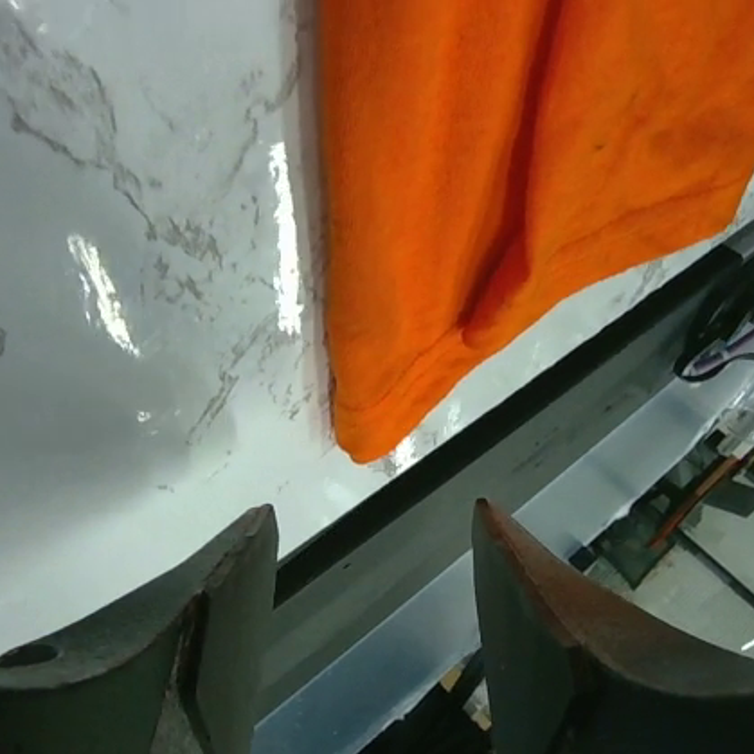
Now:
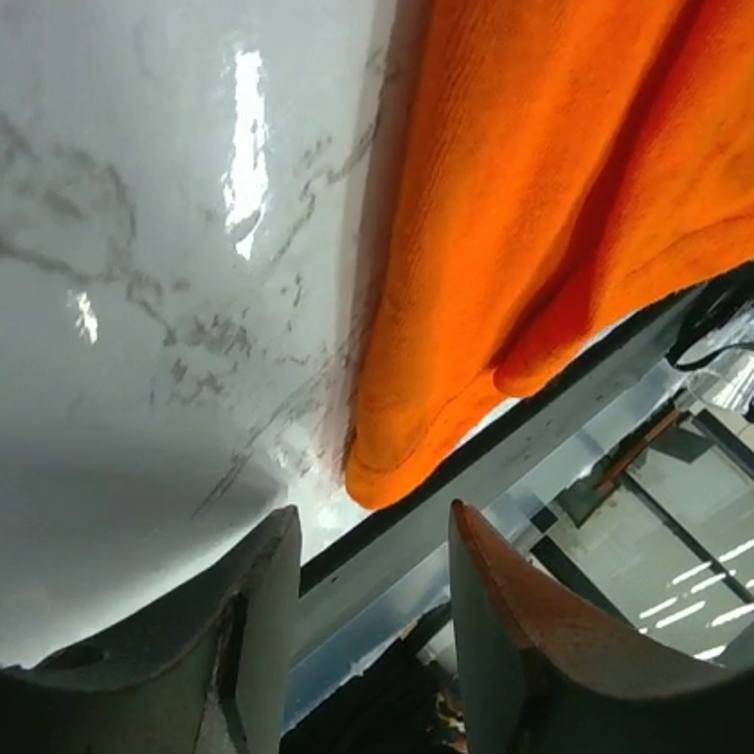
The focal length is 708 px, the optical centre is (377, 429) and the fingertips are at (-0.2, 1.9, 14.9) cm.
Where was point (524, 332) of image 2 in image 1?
[482, 292]
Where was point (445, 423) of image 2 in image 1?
[420, 377]
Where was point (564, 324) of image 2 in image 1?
[510, 274]
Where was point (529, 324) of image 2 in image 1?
[486, 285]
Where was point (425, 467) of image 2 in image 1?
[405, 416]
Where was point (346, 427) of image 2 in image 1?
[326, 372]
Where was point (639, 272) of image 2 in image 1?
[589, 240]
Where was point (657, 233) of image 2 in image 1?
[596, 201]
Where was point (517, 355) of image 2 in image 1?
[479, 312]
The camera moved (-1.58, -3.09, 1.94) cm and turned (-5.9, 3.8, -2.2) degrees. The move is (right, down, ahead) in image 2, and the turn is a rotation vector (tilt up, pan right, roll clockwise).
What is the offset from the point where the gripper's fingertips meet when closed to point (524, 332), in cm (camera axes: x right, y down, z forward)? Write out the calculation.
Match in image 1: (482, 292)
Lens distortion: small
Without the rotation = (482, 292) rotated by (5.9, -3.8, 2.2) degrees = (443, 219)
Shift in y = 219 - 332 = -113 px
Pixels from centre = 219 - 429 = -210 px
Depth = (focal length * move down - pixels from centre * move ahead) / shift = (708 * (-3.09) - (-210) * 1.94) / (-113) = (-2187.72 - (-407.4)) / (-113) = -1780.32 / (-113) = 15.8 cm
Right of the camera = (x - centre x) * depth / focal length = (524 - 377) * 15.8 / 708 = 3.3 cm
Down from the camera = (y - centre y) * depth / focal length = (332 - 429) * 15.8 / 708 = -2.2 cm
Offset = (right, down, depth) - fingertips = (3.3, -2.2, 15.8) - (-0.2, 1.9, 14.9) = (3.5, -4.1, 0.9) cm
Would the fingertips close on that exact spot? no
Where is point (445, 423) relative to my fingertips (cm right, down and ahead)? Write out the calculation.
Match in image 1: (420, 377)
Lens distortion: small
Without the rotation = (420, 377) rotated by (5.9, -3.8, 2.2) degrees = (377, 304)
Shift in y = 304 - 423 = -119 px
Pixels from centre = 304 - 429 = -125 px
Depth = (focal length * move down - pixels from centre * move ahead) / shift = (708 * (-3.09) - (-125) * 1.94) / (-119) = (-2187.72 - (-242.5)) / (-119) = -1945.22 / (-119) = 16.3 cm
Right of the camera = (x - centre x) * depth / focal length = (445 - 377) * 16.3 / 708 = 1.6 cm
Down from the camera = (y - centre y) * depth / focal length = (423 - 429) * 16.3 / 708 = -0.1 cm
Offset = (right, down, depth) - fingertips = (1.6, -0.1, 16.3) - (-0.2, 1.9, 14.9) = (1.8, -2.0, 1.4) cm
Would the fingertips close on that exact spot? no
